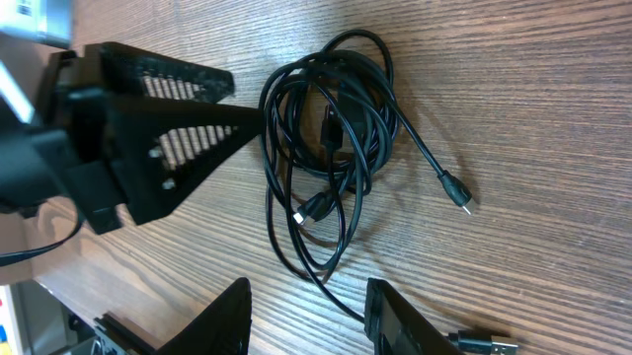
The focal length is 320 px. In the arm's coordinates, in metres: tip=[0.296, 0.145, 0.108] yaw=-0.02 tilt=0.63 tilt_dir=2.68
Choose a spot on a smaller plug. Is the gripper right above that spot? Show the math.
Smaller plug: pixel (455, 187)
Going straight down, the gripper lands at: (422, 205)
Error right in the picture ~ 0.019 m
Error up in the picture ~ 0.014 m
Picture right, in the arm's axes = (cos(yaw), sin(yaw)) = (cos(-0.02), sin(-0.02)) = (1.000, -0.020)
Picture up, in the arm's axes = (-sin(yaw), cos(yaw)) = (0.020, 1.000)
Move = error right * picture right + error up * picture up = 0.019 * (1.000, -0.020) + 0.014 * (0.020, 1.000) = (0.019, 0.014) m
New position = tip + move = (0.296, 0.145) + (0.019, 0.014) = (0.315, 0.159) m
Length of the move = sqrt(0.019**2 + 0.014**2) = 0.024 m
Lined up (within 0.02 m)? 0.024 >= 0.02, so no
